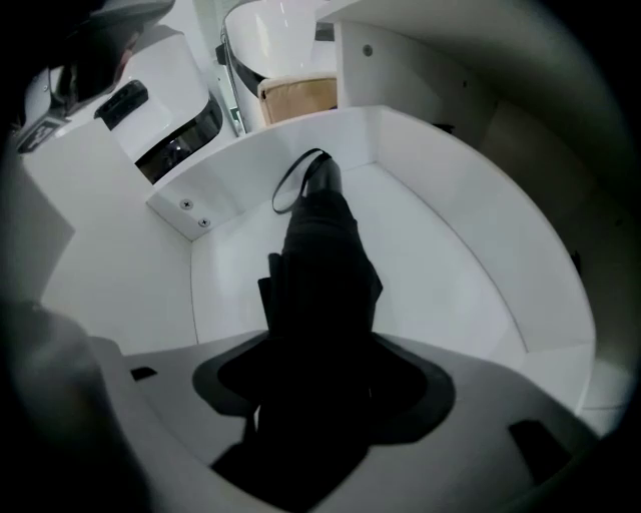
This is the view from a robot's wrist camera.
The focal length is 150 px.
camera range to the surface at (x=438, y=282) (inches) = 4.8
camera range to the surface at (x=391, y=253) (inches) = 5.4
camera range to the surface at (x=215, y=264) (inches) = 5.9
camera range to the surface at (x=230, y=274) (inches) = 5.7
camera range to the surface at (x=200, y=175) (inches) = 4.5
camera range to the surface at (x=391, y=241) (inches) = 5.6
